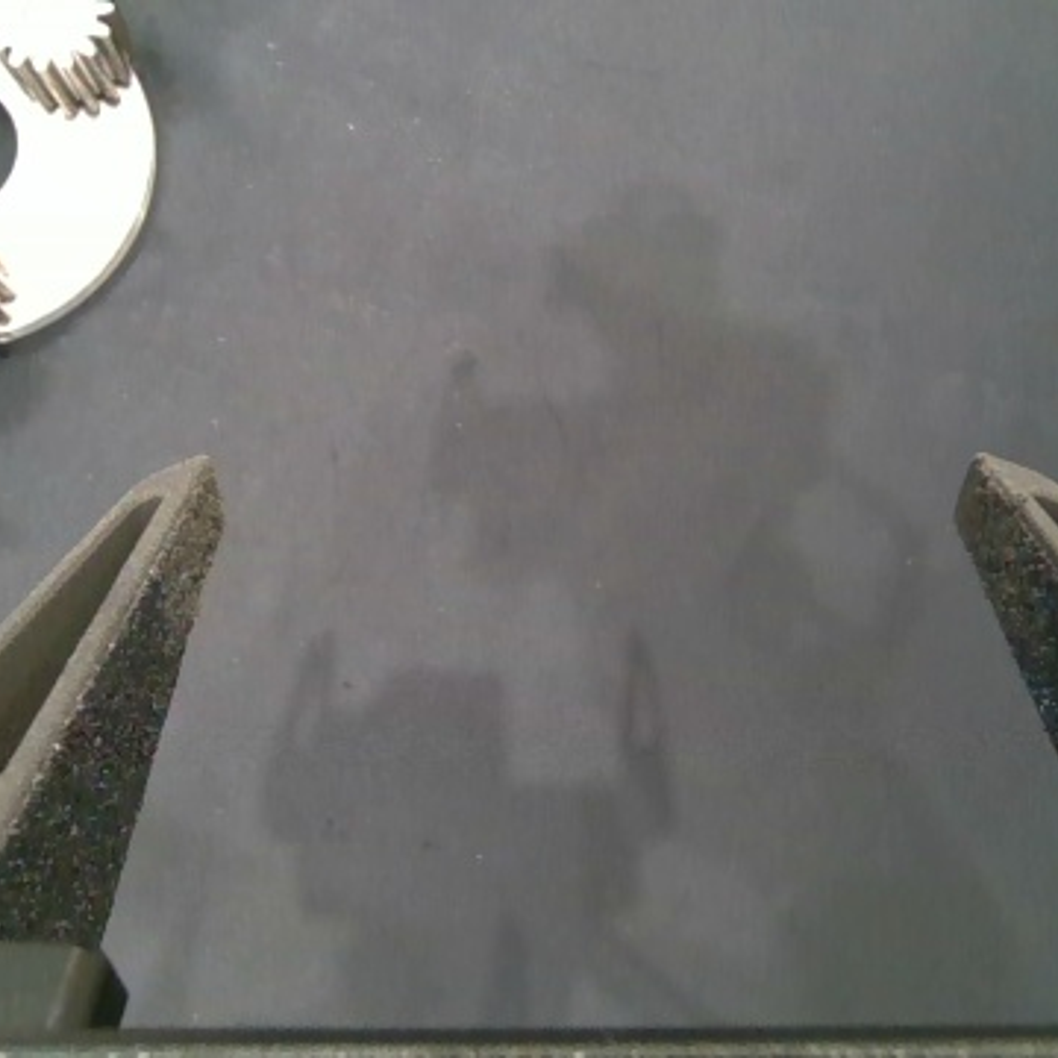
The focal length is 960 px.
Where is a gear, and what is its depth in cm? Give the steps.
Pixel: (80, 74)
Endpoints: (4, 58), (127, 58)
Apparent size = 127 - 4 = 123 px
Real size ~ 3.8 cm
Depth = focal length * real size / apparent size = 960 * 3.8 / 123 = 29.7 cm
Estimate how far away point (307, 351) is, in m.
0.329
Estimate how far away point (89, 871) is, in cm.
8.6
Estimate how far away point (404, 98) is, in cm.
34.3
